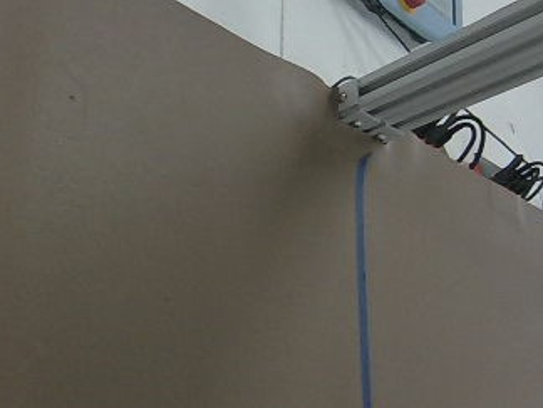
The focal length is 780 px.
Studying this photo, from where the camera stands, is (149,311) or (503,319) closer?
(149,311)

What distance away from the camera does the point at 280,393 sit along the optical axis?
53.7 centimetres

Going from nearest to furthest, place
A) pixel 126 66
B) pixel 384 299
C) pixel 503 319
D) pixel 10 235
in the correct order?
1. pixel 10 235
2. pixel 126 66
3. pixel 384 299
4. pixel 503 319

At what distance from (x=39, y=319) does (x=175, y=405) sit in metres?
0.103

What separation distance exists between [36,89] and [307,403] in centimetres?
28.3

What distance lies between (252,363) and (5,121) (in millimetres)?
226

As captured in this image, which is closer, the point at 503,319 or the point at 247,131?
the point at 247,131

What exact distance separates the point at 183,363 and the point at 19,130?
175 millimetres

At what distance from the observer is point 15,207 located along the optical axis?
0.430 metres

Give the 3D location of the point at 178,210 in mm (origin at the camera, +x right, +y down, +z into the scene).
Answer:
(-62, 4, 516)

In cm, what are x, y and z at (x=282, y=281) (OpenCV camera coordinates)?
(0.8, 5.6, 56.9)

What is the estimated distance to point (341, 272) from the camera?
0.620 m

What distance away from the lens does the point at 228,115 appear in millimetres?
577

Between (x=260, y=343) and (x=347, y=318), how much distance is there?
9.9cm

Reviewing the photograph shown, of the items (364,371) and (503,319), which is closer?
(364,371)

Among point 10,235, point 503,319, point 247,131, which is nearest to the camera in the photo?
point 10,235

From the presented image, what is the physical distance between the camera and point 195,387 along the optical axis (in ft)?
1.597

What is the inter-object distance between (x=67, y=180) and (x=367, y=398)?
0.949 feet

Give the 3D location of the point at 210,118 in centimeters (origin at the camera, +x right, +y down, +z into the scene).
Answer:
(-4.4, -6.2, 56.3)

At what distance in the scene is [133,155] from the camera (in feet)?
1.647

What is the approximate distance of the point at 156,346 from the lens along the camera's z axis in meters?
0.474

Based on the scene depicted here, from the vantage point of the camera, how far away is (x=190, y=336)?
494 mm

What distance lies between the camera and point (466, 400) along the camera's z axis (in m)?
0.692
